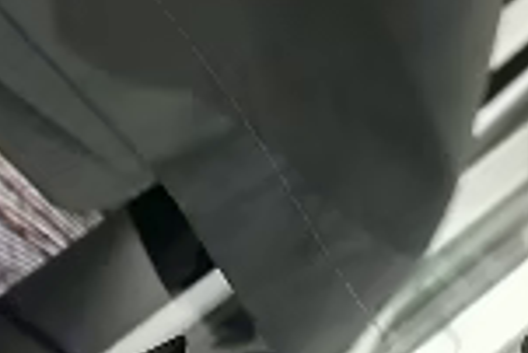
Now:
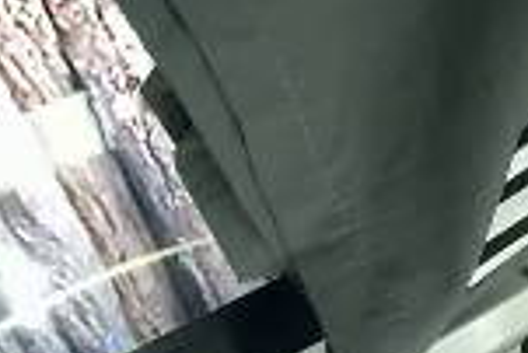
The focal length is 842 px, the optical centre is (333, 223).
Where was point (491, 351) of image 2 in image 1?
[515, 199]
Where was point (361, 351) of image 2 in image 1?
[311, 298]
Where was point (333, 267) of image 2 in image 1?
[250, 181]
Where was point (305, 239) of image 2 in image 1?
[195, 150]
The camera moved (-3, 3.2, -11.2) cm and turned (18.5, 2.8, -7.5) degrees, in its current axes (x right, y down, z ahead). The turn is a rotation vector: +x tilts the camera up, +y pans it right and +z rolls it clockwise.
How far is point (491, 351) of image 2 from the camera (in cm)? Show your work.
Same point in image 1: (515, 199)
Lens distortion: small
With the camera's turn undone = (515, 199) rotated by (-18.5, -2.8, 7.5) degrees = (463, 499)
Parallax in y = 499 - 351 = 148 px
Pixels from centre = 499 - 223 = 276 px
Depth = (focal length * move down - pixels from centre * move ahead) / parallax = (842 * 3.2 - 276 * (-11.2)) / 148 = (2694.4 - (-3091.2)) / 148 = 5785.6 / 148 = 39.1 cm
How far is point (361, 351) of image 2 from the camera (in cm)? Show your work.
Same point in image 1: (311, 298)
Lens distortion: small
With the camera's turn undone = (311, 298) rotated by (-18.5, -2.8, 7.5) degrees = (236, 584)
Parallax in y = 584 - 351 = 233 px
Pixels from centre = 584 - 223 = 361 px
Depth = (focal length * move down - pixels from centre * move ahead) / parallax = (842 * 3.2 - 361 * (-11.2)) / 233 = (2694.4 - (-4043.2)) / 233 = 6737.6 / 233 = 28.9 cm
